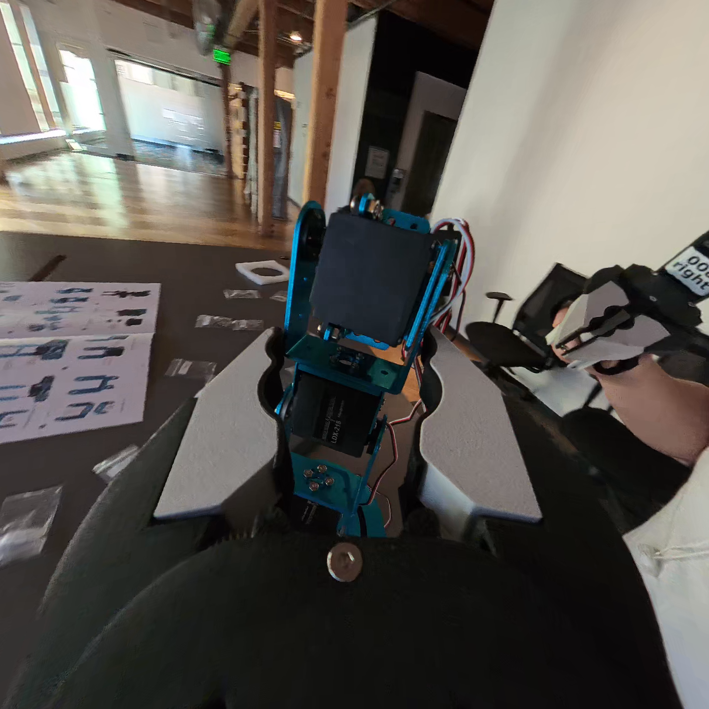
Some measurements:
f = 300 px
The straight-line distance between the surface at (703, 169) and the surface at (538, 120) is 112 centimetres.
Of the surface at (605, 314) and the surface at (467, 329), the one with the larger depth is the surface at (467, 329).
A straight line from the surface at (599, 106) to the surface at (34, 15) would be 813 centimetres long.
